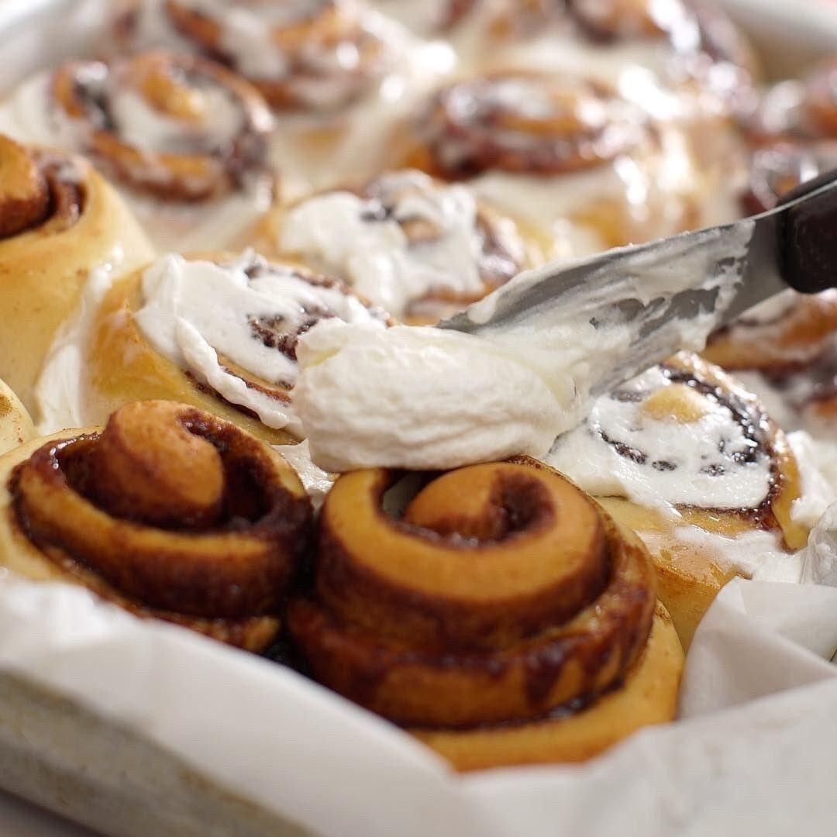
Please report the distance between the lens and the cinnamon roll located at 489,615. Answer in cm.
32.7 centimeters, roughly.

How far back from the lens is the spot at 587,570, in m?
I'd estimate 0.337 meters.

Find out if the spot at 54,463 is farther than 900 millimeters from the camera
No.

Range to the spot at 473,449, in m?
Estimated at 0.366 meters.

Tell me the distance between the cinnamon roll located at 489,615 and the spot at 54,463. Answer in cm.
I get 9.4 centimeters.

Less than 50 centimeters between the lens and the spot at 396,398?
Yes.

